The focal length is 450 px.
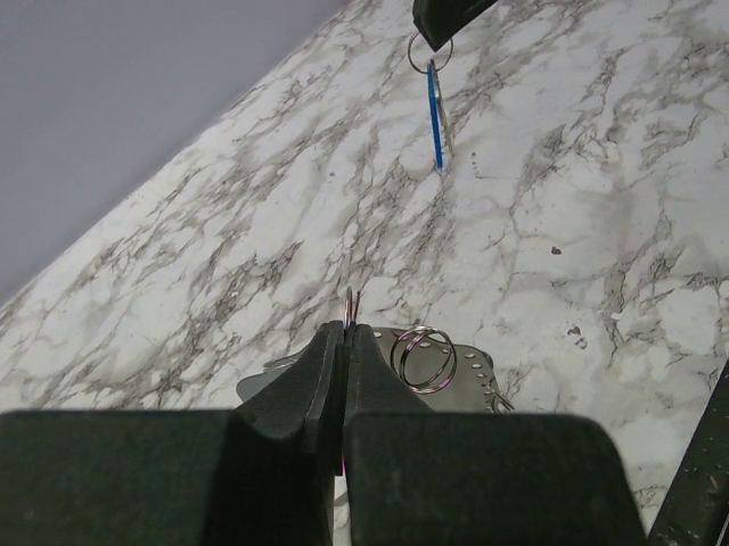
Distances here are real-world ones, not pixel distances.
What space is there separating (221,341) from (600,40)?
566 millimetres

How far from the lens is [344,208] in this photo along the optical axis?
0.50m

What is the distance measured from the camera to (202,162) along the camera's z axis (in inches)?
25.54

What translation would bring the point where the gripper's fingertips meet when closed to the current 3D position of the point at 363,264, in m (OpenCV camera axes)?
(0.002, -0.033, 0.297)

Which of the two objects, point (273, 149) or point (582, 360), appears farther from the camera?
point (273, 149)

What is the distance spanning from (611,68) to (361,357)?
1.797 feet

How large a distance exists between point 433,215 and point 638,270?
19.0 cm

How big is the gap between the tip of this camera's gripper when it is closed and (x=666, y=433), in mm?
260

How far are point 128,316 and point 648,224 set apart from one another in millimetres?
537

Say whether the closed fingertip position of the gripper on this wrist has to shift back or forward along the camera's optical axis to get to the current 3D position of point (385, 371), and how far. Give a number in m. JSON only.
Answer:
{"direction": "back", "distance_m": 0.047}

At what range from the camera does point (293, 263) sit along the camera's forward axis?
1.562 feet

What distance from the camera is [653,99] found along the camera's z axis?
0.46 metres

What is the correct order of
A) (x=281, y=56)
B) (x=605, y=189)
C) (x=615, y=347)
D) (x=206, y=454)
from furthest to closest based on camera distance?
1. (x=281, y=56)
2. (x=605, y=189)
3. (x=615, y=347)
4. (x=206, y=454)

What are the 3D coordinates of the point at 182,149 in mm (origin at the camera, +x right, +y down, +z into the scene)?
(-287, -200, 686)

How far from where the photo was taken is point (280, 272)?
1.553 ft

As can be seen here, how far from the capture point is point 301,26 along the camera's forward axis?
2.547 feet

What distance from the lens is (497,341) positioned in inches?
14.16

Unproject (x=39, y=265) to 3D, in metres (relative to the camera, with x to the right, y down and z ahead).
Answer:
(-0.456, -0.018, 0.612)

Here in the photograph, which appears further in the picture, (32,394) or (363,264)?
(32,394)

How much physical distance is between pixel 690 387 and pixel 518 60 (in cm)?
44.0

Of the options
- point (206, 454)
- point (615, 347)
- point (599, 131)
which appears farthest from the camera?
point (599, 131)

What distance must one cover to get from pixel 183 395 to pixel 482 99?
46.9 cm

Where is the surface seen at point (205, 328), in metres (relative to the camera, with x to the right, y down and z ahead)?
(-0.168, 0.051, 0.460)

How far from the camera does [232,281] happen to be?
0.49m

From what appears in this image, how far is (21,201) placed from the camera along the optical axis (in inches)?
22.46

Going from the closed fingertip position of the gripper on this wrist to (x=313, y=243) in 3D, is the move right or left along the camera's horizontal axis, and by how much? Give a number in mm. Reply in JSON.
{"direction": "left", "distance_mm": 52}

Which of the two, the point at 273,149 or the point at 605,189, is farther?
the point at 273,149
